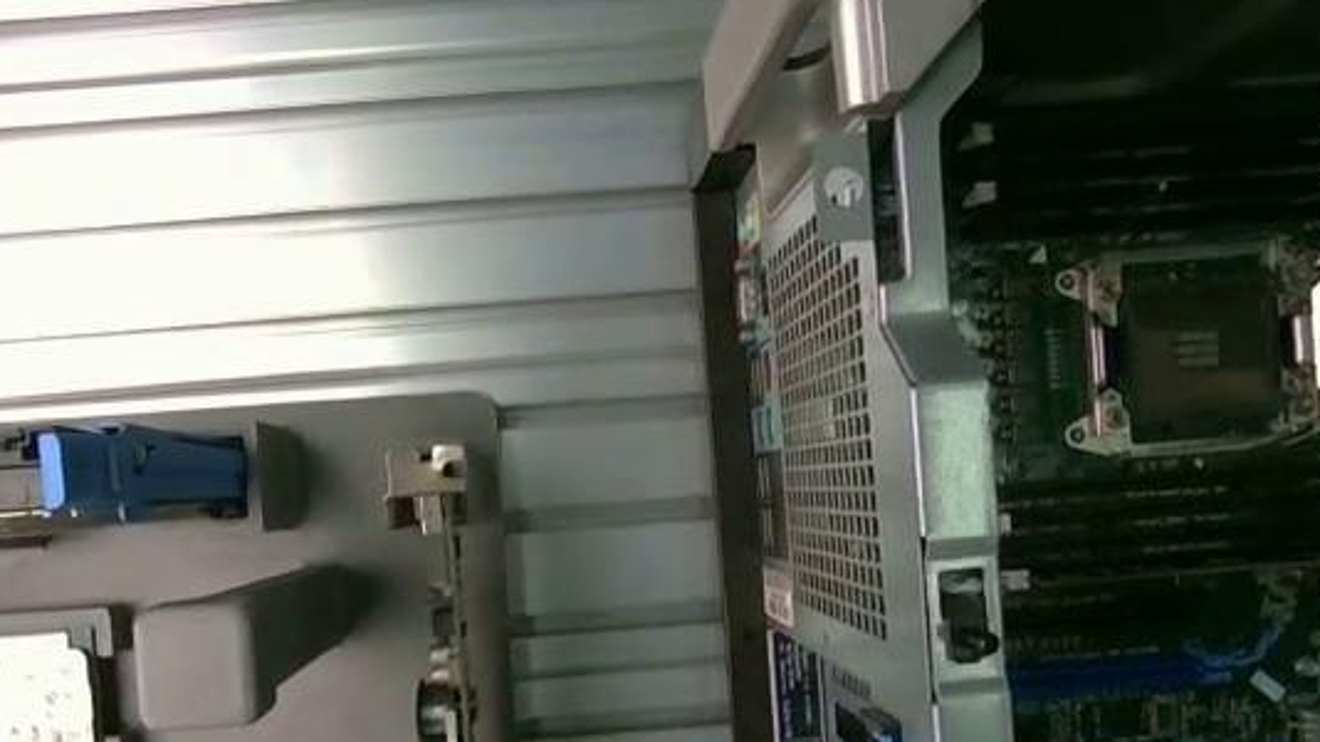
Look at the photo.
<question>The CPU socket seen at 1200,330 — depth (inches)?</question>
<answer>13.9in from the camera.</answer>
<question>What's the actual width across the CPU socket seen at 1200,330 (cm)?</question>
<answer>About 8.1cm.</answer>
